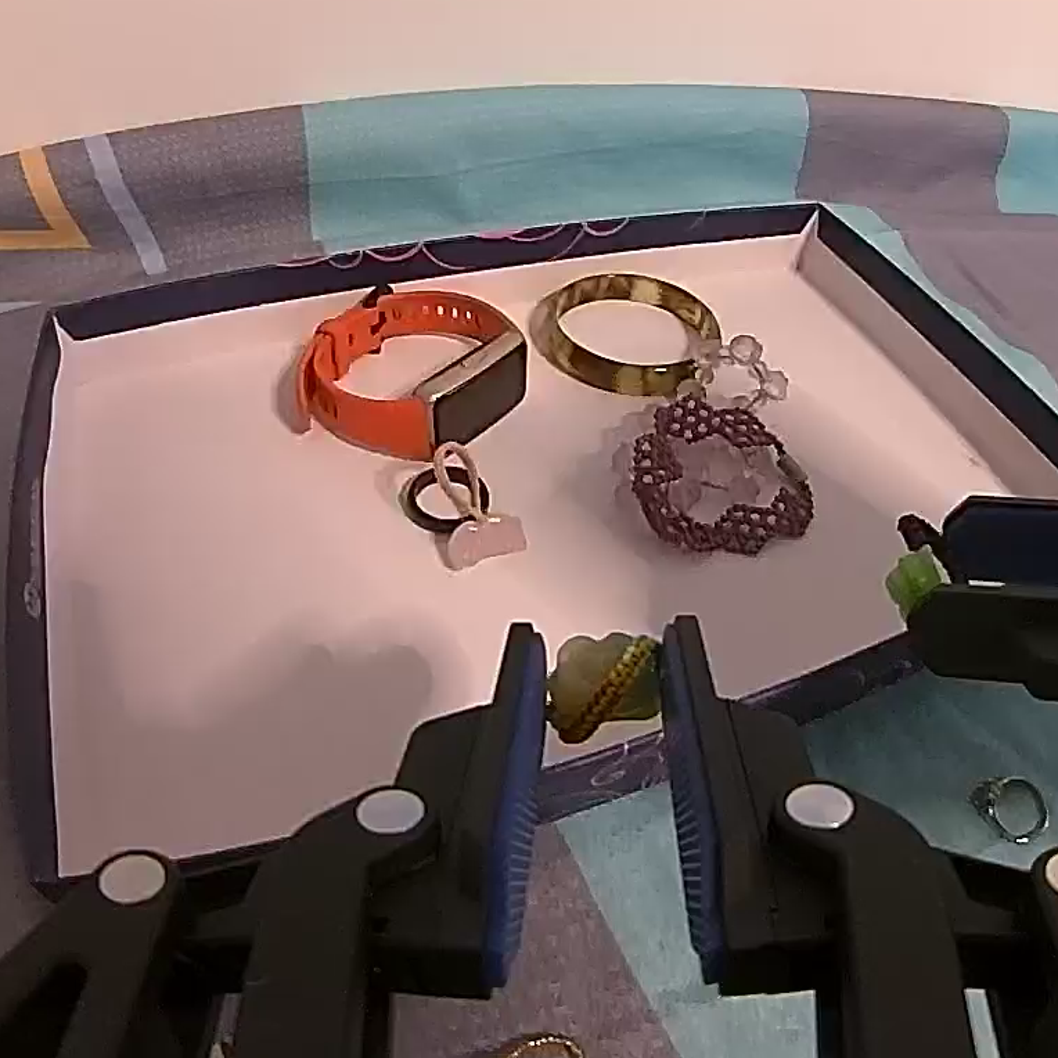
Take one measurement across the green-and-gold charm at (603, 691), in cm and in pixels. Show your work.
Physical size ≈ 1.3 cm
Edge pixels: (602, 637), (604, 725)
Apparent size = √((604 − 602)² + (725 − 637)²) = 88 px
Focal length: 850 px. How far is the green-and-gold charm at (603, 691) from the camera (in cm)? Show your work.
Distance = focal length × physical size ÷ apparent size = 850 × 1.3 ÷ 88 = 12.6 cm
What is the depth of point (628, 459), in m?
0.254
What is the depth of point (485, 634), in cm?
20.2
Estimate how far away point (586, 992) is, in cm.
14.1
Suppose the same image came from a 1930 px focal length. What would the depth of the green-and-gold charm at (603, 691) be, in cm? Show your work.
Distance = focal length × physical size ÷ apparent size = 1930 × 1.3 ÷ 88 = 28.5 cm
